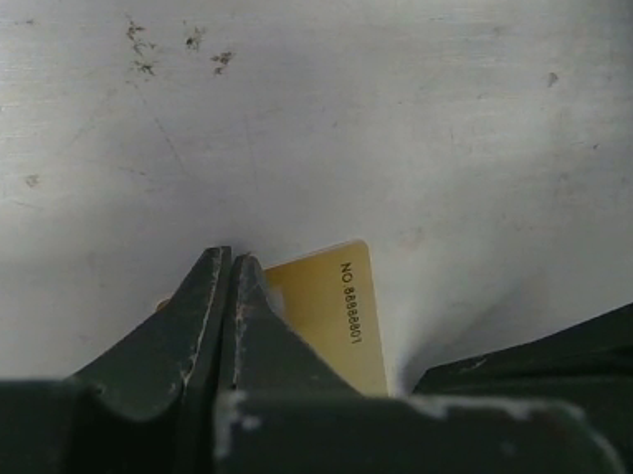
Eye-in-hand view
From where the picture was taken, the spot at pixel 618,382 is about 5.1 in away.
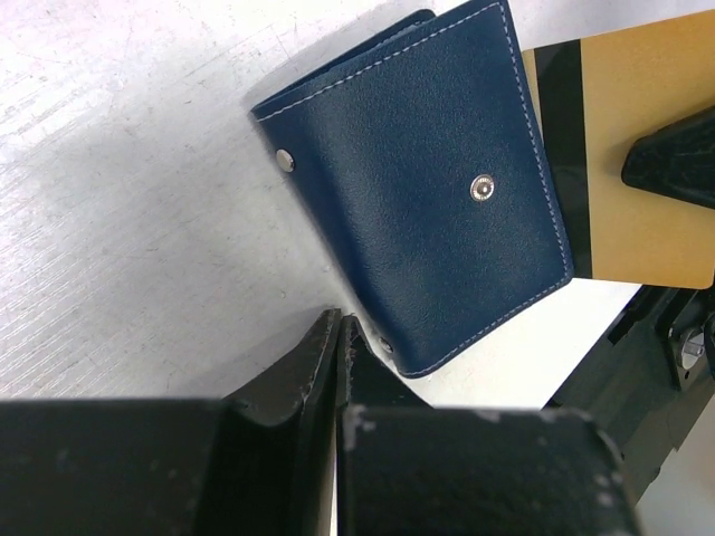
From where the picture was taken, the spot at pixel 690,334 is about 11.3 in away.
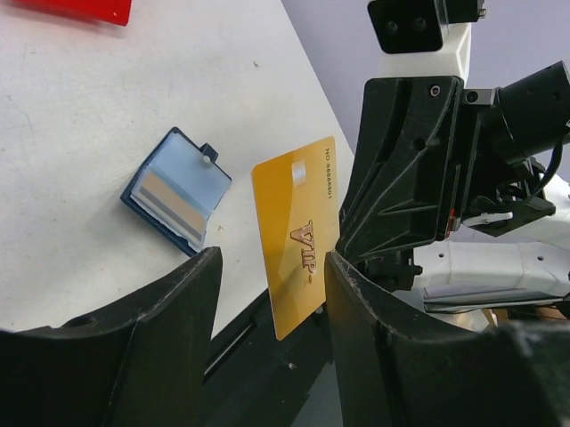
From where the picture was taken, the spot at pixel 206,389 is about 15.2 in away.
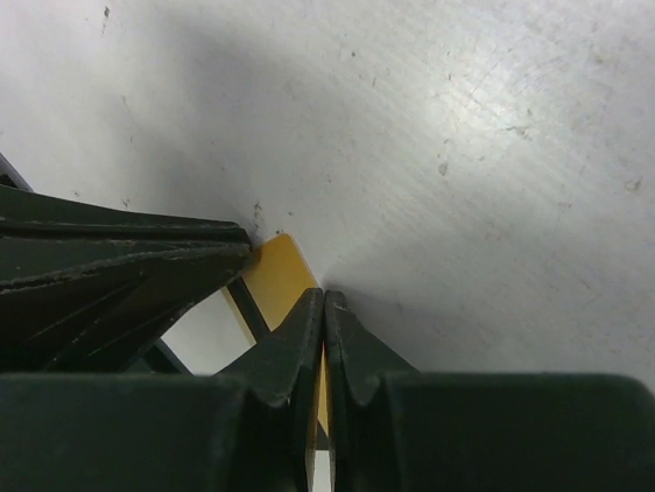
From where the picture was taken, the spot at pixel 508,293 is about 4.4 in away.
